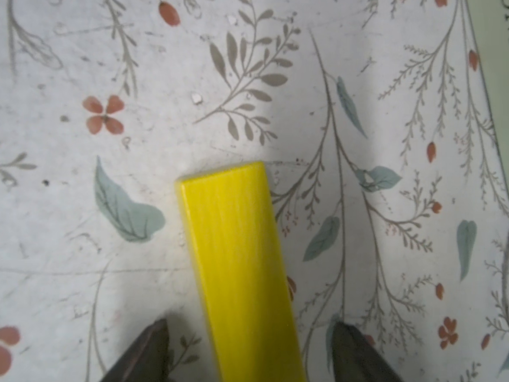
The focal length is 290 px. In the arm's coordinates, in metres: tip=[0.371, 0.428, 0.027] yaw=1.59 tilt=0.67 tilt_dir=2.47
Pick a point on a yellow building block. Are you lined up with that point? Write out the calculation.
Yellow building block: pixel (242, 289)
Going straight down, the gripper lands at: (256, 340)
Offset right in the image ≈ -0.007 m
Offset up in the image ≈ 0.017 m
Image right, in the arm's axes = (cos(yaw), sin(yaw)) = (cos(1.59), sin(1.59)) = (-0.019, 1.000)
Image up, in the arm's axes = (-sin(yaw), cos(yaw)) = (-1.000, -0.019)
Move = offset right × image right + offset up × image up = -0.007 × (-0.019, 1.000) + 0.017 × (-1.000, -0.019) = (-0.017, -0.007) m
New position = tip + move = (0.371, 0.428) + (-0.017, -0.007) = (0.354, 0.421) m
Length of the move = √((-0.017)² + (-0.007)²) = 0.018 m
Lined up (within 0.02 m)? 0.018 < 0.02, so yes
